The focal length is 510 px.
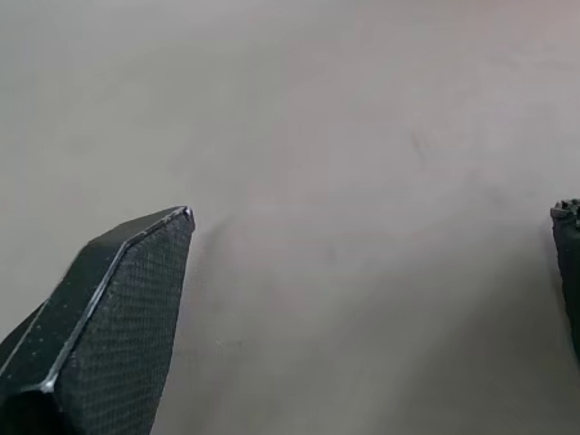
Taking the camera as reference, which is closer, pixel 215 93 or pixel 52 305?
pixel 52 305

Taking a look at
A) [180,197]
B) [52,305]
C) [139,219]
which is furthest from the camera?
[180,197]

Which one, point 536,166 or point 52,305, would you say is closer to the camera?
point 52,305

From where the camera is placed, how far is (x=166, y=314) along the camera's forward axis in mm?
89

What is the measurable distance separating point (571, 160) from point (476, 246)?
33 mm

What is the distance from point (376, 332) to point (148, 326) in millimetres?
40

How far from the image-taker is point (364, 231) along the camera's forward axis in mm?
108

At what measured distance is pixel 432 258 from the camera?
101 millimetres

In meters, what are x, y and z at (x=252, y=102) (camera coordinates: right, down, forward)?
(-0.010, -0.031, 0.138)

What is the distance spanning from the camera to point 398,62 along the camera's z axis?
0.138 metres

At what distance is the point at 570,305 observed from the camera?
8.7 centimetres

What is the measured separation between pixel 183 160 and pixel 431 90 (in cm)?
6.7

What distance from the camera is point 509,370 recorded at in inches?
3.34

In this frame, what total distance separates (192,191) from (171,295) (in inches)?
1.43

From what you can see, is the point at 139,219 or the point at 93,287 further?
the point at 139,219

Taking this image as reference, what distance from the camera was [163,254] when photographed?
3.51 inches

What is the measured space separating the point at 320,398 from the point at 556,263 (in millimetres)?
52

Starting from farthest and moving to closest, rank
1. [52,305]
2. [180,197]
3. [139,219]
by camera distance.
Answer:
1. [180,197]
2. [139,219]
3. [52,305]

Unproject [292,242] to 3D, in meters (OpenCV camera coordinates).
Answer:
(0.001, 0.005, 0.109)

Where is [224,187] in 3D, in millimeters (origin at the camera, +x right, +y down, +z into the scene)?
(-16, -7, 123)

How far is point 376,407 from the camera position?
8.6cm

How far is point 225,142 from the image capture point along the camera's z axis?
13.2 centimetres
